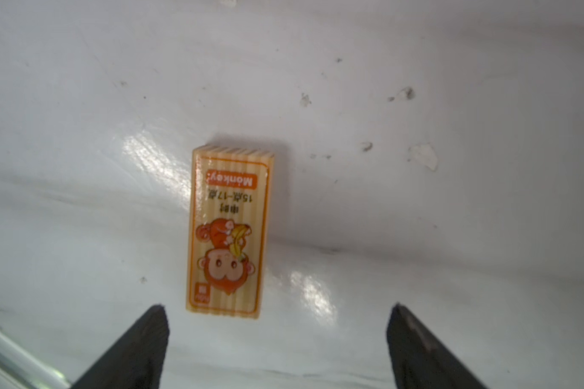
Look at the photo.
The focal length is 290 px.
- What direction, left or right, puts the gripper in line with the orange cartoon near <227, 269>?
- Left
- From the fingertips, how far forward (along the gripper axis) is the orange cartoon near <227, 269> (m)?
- 0.018 m
